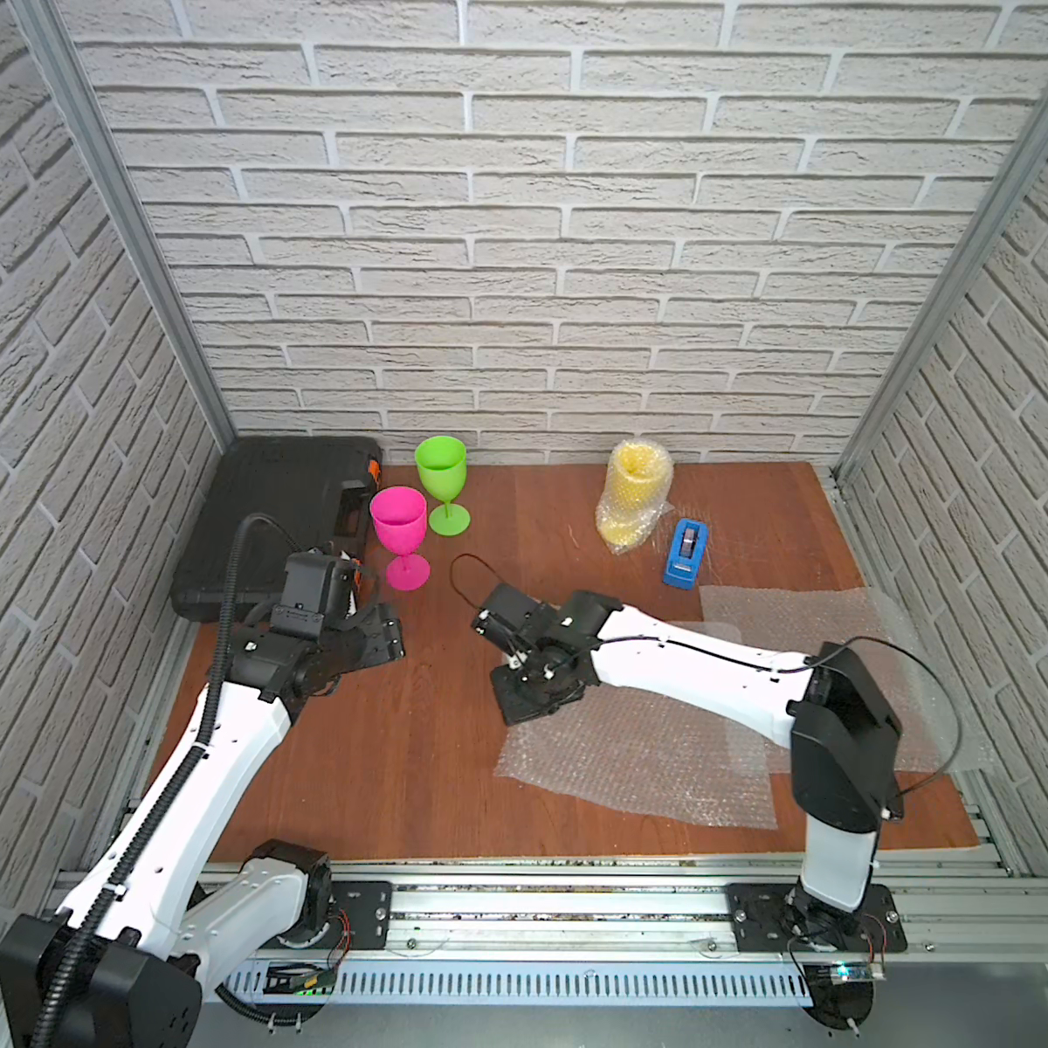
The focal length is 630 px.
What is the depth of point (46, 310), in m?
0.744
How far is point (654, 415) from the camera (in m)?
1.181
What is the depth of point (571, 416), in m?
1.179
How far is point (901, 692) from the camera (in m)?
0.924
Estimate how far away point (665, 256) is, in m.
0.942
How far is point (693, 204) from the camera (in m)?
0.886
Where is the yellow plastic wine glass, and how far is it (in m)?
(637, 492), 1.001 m
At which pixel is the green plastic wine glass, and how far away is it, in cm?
(443, 461), 104.0 cm
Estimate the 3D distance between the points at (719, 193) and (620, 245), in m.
0.147
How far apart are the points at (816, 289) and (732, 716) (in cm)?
76.5
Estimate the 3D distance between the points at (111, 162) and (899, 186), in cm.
105.1
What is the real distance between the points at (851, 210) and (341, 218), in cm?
72.1
